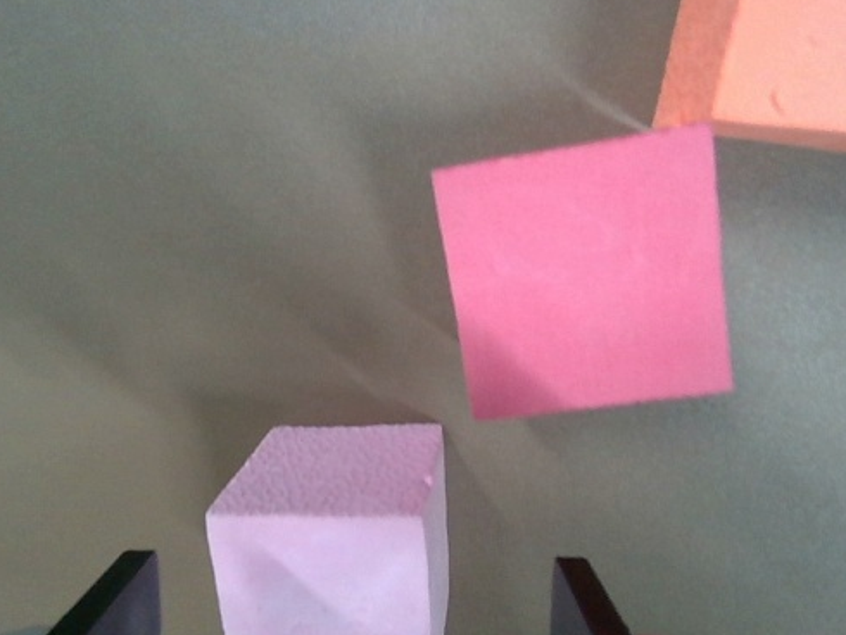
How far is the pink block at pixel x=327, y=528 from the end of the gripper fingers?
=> Around 0.018 m to the pink block at pixel x=327, y=528.
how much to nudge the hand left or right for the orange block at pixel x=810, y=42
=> Best guess: 0.091 m to the right.
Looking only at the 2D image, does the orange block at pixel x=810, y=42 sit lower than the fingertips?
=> No.
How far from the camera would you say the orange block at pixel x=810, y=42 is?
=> Roughly 0.130 m from the viewpoint.
